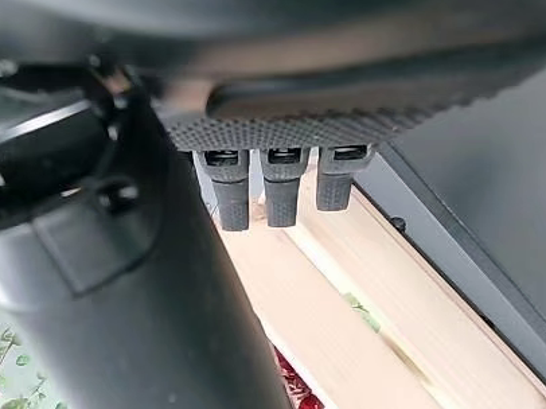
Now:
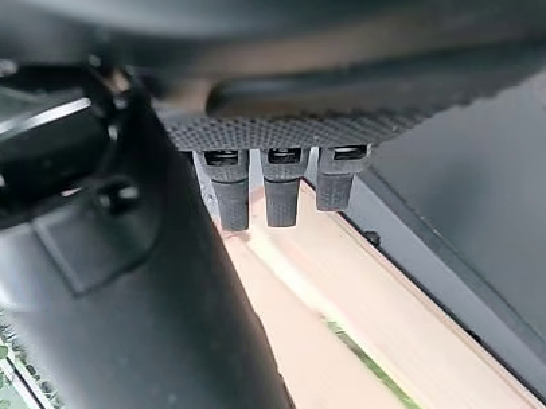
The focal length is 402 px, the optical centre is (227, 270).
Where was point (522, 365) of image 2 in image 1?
[529, 350]
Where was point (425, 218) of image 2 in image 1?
[450, 207]
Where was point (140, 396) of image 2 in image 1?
on the gripper
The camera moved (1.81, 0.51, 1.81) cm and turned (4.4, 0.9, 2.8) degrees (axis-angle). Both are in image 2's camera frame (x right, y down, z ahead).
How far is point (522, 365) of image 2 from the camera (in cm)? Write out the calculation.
Same point in image 1: (529, 350)
Lens distortion: small
Corrected for the turn = (529, 350) rotated by (-4.4, -0.9, -2.8) degrees = (529, 367)
Shift in x = 529 - 522 = 7 px, too small to triangulate
Depth: about 26.3 cm
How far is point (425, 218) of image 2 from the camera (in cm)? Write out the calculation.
Same point in image 1: (450, 207)
Lens distortion: small
Corrected for the turn = (450, 207) rotated by (-4.4, -0.9, -2.8) degrees = (437, 228)
Shift in x = 437 - 425 = 12 px
Pixels from centre = 437 - 227 = 210 px
Depth = (focal length * move right - pixels from centre * move ahead) / shift = (402 * 1.81 - 210 * 1.81) / 12 = (727.62 - 380.1) / 12 = 347.52 / 12 = 29.0 cm
